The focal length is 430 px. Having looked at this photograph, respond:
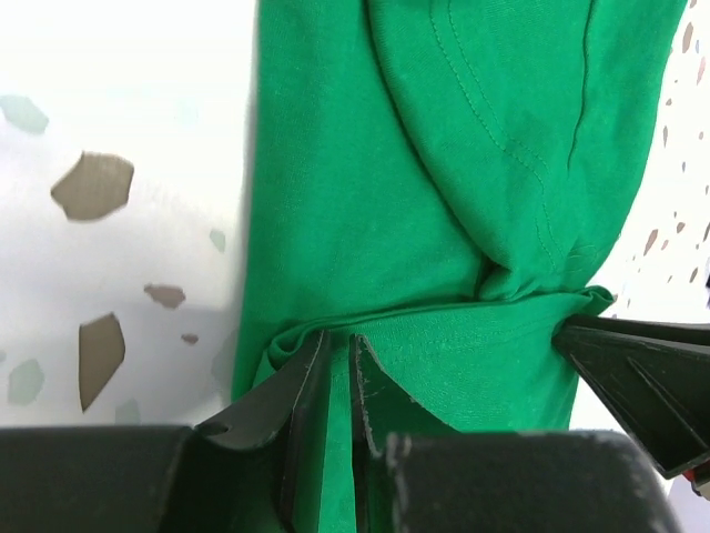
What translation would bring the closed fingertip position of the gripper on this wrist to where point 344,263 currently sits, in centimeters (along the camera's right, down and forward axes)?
(0.2, -2.7, 0.0)

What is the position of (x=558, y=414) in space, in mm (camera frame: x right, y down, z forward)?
(123, 90, 268)

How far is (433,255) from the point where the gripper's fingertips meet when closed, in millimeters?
53

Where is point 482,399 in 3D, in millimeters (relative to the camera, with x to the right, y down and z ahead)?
(59, 63, 212)

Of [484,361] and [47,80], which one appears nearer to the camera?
[47,80]

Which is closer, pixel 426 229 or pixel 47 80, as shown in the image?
pixel 47 80

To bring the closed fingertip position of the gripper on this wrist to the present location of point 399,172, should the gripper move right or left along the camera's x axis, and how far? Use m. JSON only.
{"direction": "right", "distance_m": 0.022}

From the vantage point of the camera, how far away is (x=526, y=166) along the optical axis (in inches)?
7.29

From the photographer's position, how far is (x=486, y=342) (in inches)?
7.91

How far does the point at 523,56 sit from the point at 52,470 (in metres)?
0.199

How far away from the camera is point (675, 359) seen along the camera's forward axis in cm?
20.5

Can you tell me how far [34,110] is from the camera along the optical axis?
0.307 ft

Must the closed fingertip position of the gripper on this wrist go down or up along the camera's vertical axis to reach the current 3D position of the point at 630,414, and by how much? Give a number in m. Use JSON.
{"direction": "down", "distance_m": 0.049}

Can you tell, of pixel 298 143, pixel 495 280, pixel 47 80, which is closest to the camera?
pixel 47 80

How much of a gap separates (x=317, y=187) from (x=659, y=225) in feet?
1.024

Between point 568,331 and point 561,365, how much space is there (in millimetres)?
31

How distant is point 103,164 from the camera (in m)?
0.104

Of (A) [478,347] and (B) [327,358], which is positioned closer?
(B) [327,358]

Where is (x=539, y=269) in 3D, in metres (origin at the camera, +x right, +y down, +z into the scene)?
(0.086, 0.000, 0.208)

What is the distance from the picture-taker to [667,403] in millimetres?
208

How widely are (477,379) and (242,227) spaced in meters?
0.136

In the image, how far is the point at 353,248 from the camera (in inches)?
5.89

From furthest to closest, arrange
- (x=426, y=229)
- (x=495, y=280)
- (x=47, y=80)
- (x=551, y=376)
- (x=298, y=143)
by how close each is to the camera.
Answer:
1. (x=551, y=376)
2. (x=495, y=280)
3. (x=426, y=229)
4. (x=298, y=143)
5. (x=47, y=80)

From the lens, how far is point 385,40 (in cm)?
13.6

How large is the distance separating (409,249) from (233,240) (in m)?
0.068

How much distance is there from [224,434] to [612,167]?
9.22 inches

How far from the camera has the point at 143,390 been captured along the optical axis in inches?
4.86
